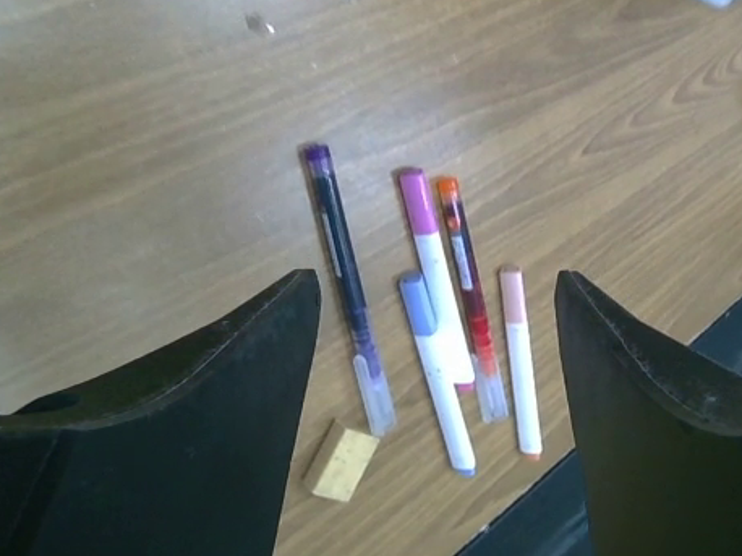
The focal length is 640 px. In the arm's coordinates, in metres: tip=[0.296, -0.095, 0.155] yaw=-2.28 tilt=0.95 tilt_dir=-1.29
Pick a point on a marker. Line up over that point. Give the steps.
Marker: at (431, 346)
Where the gripper would land: (243, 216)
Gap right in the picture ≈ 0.088 m
Gap up in the picture ≈ -0.072 m
Picture right, in the arm's axes = (cos(yaw), sin(yaw)) = (cos(-2.28), sin(-2.28)) = (-0.651, -0.759)
Picture up, in the arm's axes = (-sin(yaw), cos(yaw)) = (0.759, -0.651)
Move = gap right · picture right + gap up · picture up = 0.088 · (-0.651, -0.759) + (-0.072) · (0.759, -0.651) = (-0.112, -0.020) m
Target = tip + move = (0.296, -0.095) + (-0.112, -0.020) = (0.184, -0.115) m
Distance to move = √((-0.112)² + (-0.020)²) = 0.114 m
Lined up already (within 0.02 m)? 0.114 ≥ 0.02, so no
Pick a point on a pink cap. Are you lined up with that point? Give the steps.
Pink cap: at (514, 302)
Where the gripper would land: (243, 216)
Gap right in the picture ≈ 0.142 m
Gap up in the picture ≈ -0.059 m
Picture right, in the arm's axes = (cos(yaw), sin(yaw)) = (cos(-2.28), sin(-2.28)) = (-0.651, -0.759)
Picture up, in the arm's axes = (-sin(yaw), cos(yaw)) = (0.759, -0.651)
Move = gap right · picture right + gap up · picture up = 0.142 · (-0.651, -0.759) + (-0.059) · (0.759, -0.651) = (-0.137, -0.069) m
Target = tip + move = (0.296, -0.095) + (-0.137, -0.069) = (0.159, -0.164) m
Distance to move = √((-0.137)² + (-0.069)²) = 0.153 m
Lined up (within 0.02 m)? 0.153 ≥ 0.02, so no
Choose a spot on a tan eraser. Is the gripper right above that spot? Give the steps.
Tan eraser: at (334, 472)
Where the gripper would land: (243, 216)
Gap right in the picture ≈ 0.033 m
Gap up in the picture ≈ -0.120 m
Picture right, in the arm's axes = (cos(yaw), sin(yaw)) = (cos(-2.28), sin(-2.28)) = (-0.651, -0.759)
Picture up, in the arm's axes = (-sin(yaw), cos(yaw)) = (0.759, -0.651)
Move = gap right · picture right + gap up · picture up = 0.033 · (-0.651, -0.759) + (-0.120) · (0.759, -0.651) = (-0.113, 0.053) m
Target = tip + move = (0.296, -0.095) + (-0.113, 0.053) = (0.183, -0.042) m
Distance to move = √((-0.113)² + 0.053²) = 0.125 m
Lined up (within 0.02 m)? 0.125 ≥ 0.02, so no
